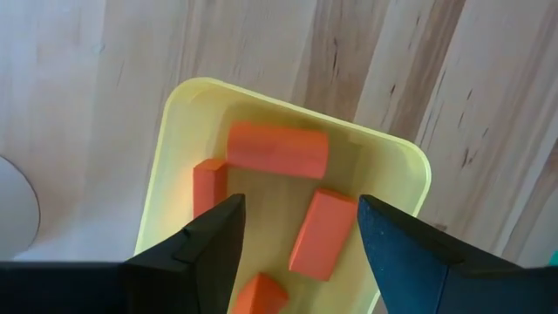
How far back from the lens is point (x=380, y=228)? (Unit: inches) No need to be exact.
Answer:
About 3 inches
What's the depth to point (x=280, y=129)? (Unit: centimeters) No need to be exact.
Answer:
About 17 centimeters
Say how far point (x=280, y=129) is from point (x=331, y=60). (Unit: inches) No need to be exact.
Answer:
About 2 inches
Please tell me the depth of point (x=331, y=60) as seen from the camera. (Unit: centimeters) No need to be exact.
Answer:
About 18 centimeters
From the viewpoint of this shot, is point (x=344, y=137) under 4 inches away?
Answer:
No
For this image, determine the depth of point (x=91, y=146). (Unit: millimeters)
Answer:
About 204 millimeters
